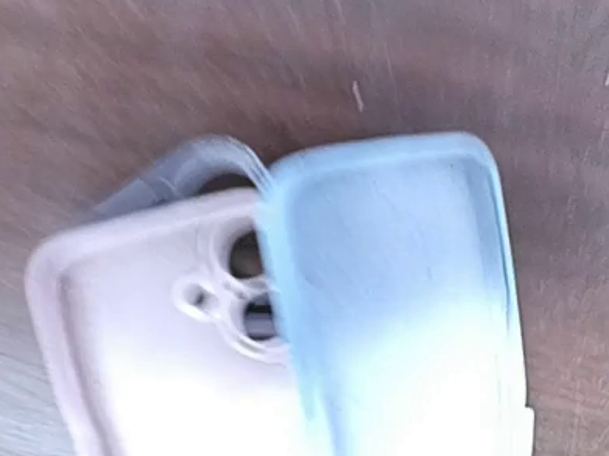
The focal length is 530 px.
Distance between point <73, 319> and point <39, 125> please
Measure in centimeters. Number only.
Answer:
6.1
So is point <73, 319> further from the camera than 9 cm, would you say?
Answer:
yes
Report the depth value at point <337, 64>. Measure in centimeters. Number only.
Answer:
15.2
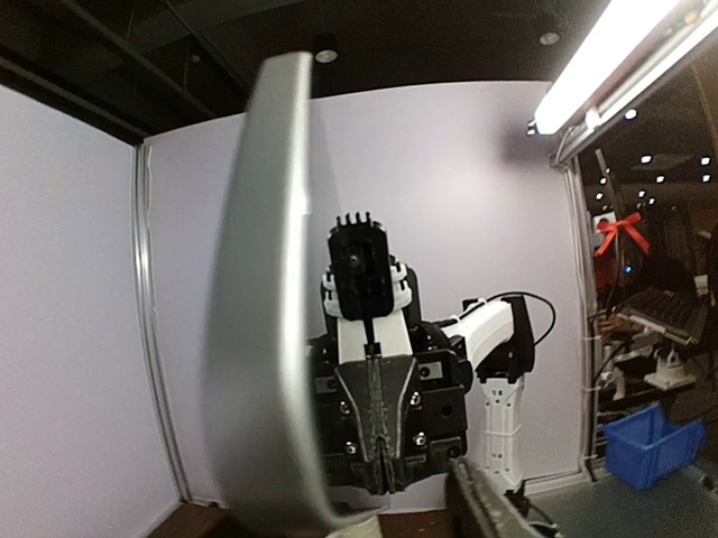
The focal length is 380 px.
Distance between point <65, 82> and point <528, 307> please
Measure in centimeters. Number only.
Answer:
314.4
So is point <543, 130> further from the camera than 100 cm, would you say?
Answer:
no
Report the depth value at point <431, 34>. Measure in centimeters. Number only.
Answer:
236.5
